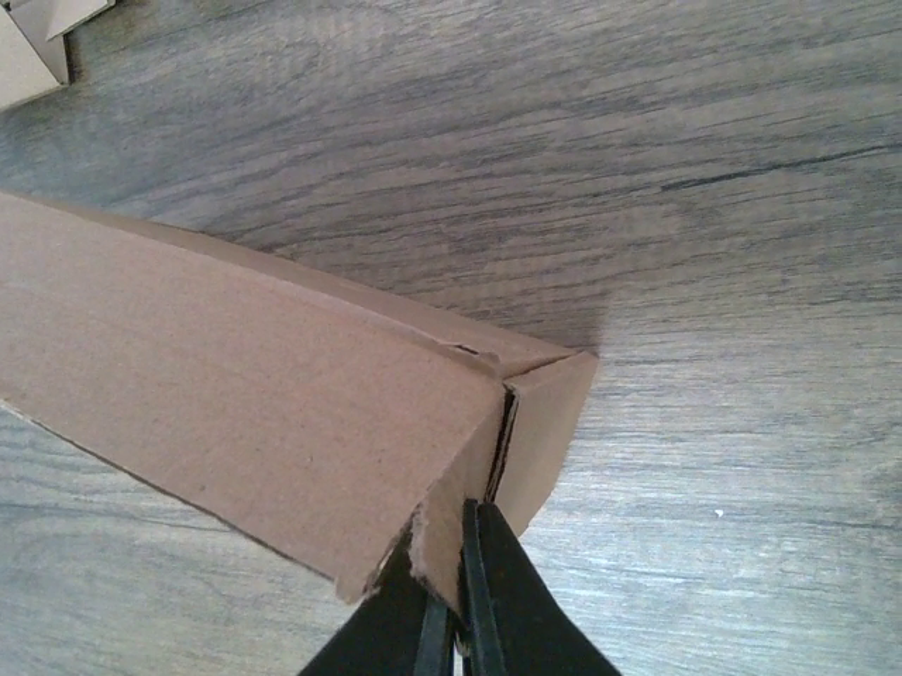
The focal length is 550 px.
- How far the fingers are from the paper box near 327,411 in centimetres? Roughly is fine.
= 3
